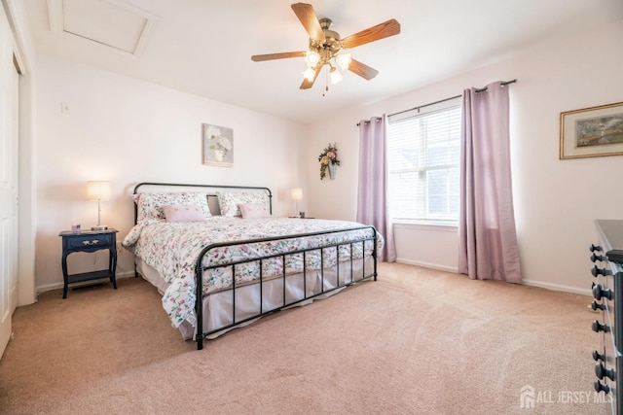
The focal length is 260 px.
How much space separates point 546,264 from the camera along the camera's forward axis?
2803 millimetres

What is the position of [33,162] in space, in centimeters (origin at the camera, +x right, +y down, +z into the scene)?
(-260, -42, 246)

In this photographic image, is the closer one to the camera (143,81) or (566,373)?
(566,373)

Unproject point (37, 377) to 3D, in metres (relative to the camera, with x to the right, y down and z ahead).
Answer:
(-1.49, 0.93, 1.43)

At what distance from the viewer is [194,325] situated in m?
1.73

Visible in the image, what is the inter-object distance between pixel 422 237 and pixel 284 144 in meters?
3.03

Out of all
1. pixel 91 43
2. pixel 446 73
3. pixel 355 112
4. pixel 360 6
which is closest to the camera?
pixel 360 6

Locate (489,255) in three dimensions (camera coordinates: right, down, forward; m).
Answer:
(2.12, 0.57, 3.14)

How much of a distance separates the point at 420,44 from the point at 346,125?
2123mm

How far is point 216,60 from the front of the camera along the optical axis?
299 centimetres

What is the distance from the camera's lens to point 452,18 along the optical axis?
2330 millimetres

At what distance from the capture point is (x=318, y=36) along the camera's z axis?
2.11 m

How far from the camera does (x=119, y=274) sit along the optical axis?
3.35 metres

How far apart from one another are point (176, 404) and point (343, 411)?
787 millimetres

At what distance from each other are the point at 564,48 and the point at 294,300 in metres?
3.66

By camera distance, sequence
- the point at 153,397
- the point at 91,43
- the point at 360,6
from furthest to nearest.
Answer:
1. the point at 91,43
2. the point at 360,6
3. the point at 153,397

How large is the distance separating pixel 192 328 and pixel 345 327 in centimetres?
110

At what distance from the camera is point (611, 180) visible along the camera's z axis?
2451 mm

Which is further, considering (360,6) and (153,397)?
(360,6)

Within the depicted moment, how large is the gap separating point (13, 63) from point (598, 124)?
16.9ft

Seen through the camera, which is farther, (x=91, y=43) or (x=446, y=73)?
(x=446, y=73)

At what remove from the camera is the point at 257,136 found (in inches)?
186

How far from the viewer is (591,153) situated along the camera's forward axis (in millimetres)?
2533
